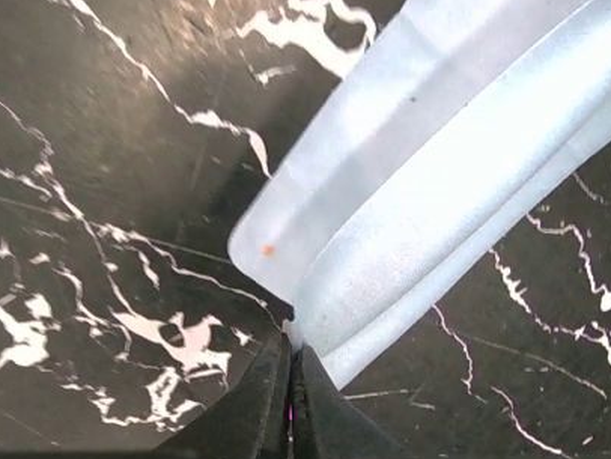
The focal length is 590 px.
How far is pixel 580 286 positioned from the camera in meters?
0.208

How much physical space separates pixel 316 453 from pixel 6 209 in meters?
0.135

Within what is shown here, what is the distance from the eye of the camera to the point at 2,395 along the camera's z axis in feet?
0.602

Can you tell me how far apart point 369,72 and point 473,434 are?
135 mm

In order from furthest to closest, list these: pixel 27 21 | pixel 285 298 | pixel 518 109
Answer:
1. pixel 285 298
2. pixel 27 21
3. pixel 518 109

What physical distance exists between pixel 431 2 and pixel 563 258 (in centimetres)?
9.6

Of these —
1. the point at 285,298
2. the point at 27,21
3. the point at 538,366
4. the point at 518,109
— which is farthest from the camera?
the point at 538,366

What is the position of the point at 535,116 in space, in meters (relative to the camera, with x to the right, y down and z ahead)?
(0.048, -0.023, 0.126)

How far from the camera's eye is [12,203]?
0.172 m

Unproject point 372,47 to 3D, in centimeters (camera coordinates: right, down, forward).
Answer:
(2.0, -5.3, 17.8)

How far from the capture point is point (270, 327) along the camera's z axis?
19.3 centimetres

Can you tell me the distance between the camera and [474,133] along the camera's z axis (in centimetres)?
13.0

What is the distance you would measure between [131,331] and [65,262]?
3.0 cm

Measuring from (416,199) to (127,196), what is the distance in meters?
0.089

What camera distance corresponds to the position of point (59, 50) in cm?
16.5

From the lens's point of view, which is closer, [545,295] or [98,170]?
[98,170]

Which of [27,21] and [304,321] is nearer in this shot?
[304,321]

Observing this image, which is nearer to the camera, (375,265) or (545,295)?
(375,265)

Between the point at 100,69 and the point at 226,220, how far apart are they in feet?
0.182

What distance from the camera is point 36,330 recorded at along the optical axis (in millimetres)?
181

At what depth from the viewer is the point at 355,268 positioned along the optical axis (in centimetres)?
13.8

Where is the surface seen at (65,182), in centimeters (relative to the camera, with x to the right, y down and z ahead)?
(-7.0, -1.4, 17.3)

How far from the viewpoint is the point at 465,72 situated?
0.184 meters
